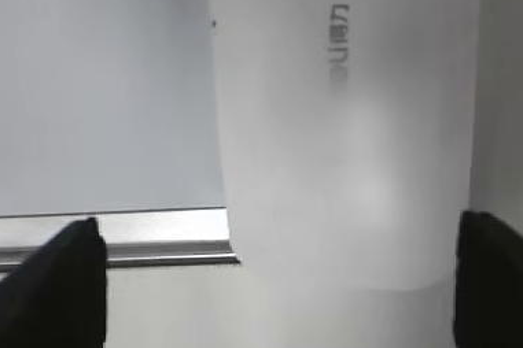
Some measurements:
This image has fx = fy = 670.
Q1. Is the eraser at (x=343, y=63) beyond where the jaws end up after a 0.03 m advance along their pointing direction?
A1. yep

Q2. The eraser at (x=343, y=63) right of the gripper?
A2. yep

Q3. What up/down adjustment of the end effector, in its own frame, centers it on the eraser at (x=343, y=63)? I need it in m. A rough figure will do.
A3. up by 0.02

